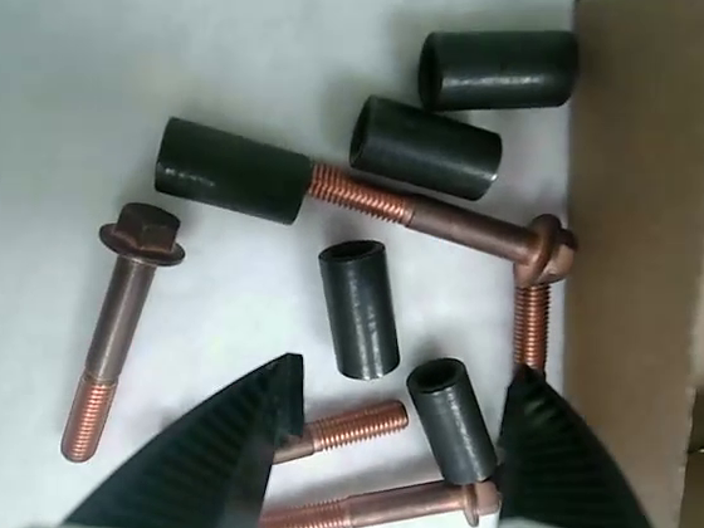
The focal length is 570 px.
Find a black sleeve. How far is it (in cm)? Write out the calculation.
Location: (455, 421)
Endpoints: (430, 361), (473, 483)
Span in pixels = √((473 − 430)² + (483 − 361)²) = 129 px
Physical span ≈ 3.8 cm
Depth = focal length × physical span / span in pixels = 570 × 3.8 / 129 = 16.8 cm
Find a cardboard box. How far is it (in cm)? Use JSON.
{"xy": [638, 244], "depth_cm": 13.9}
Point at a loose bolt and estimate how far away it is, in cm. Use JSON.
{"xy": [123, 324], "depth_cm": 14.3}
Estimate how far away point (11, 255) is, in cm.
14.4
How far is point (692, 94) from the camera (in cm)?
11.6
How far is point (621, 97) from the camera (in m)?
0.136
